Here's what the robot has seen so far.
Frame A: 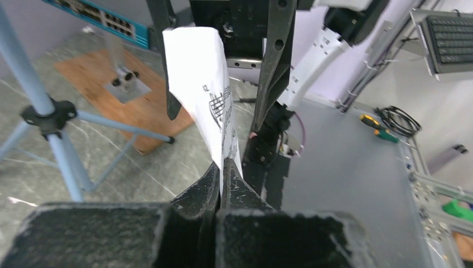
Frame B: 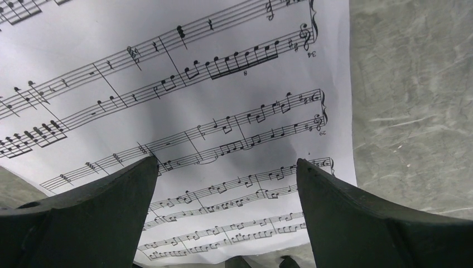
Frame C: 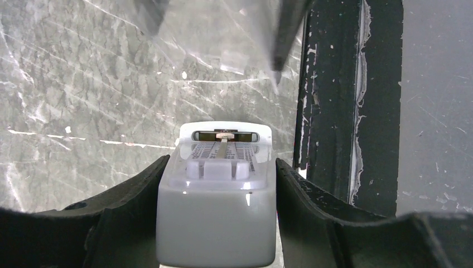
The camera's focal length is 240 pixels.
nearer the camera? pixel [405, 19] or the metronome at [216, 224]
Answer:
The metronome at [216, 224] is the nearer one.
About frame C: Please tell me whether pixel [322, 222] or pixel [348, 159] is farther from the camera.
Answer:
I'd go with pixel [348, 159].
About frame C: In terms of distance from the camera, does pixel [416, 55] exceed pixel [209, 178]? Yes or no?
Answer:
Yes
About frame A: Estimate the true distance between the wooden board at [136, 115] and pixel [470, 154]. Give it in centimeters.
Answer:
It comes to 153 centimetres.
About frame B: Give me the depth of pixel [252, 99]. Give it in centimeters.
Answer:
Around 13 centimetres.
